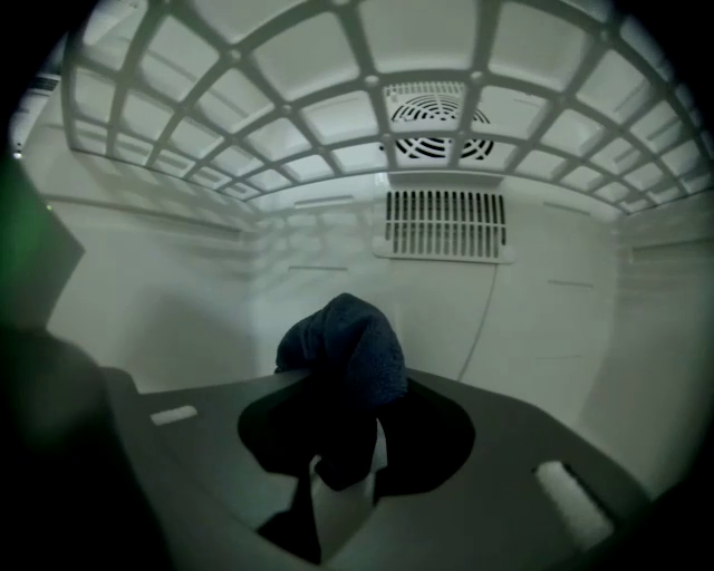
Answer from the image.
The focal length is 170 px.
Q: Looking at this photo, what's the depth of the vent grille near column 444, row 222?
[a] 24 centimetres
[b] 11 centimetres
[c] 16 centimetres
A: [b] 11 centimetres
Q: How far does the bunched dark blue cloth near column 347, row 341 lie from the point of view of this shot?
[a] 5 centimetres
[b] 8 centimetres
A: [b] 8 centimetres
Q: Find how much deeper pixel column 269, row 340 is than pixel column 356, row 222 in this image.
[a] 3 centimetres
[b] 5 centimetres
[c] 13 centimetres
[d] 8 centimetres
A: [a] 3 centimetres
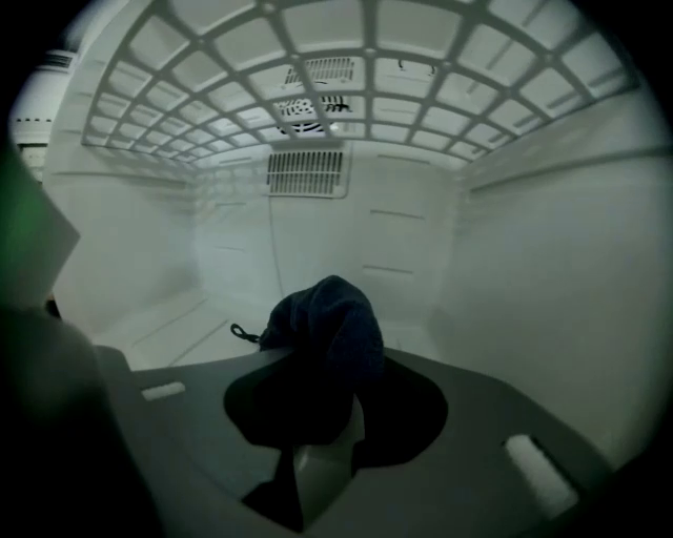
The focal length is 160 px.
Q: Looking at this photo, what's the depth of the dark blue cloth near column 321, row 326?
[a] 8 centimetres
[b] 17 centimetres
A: [a] 8 centimetres
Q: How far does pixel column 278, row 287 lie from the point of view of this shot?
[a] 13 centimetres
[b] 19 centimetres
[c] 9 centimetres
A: [b] 19 centimetres
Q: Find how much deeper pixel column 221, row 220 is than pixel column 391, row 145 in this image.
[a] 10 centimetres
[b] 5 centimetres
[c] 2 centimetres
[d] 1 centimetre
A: [b] 5 centimetres
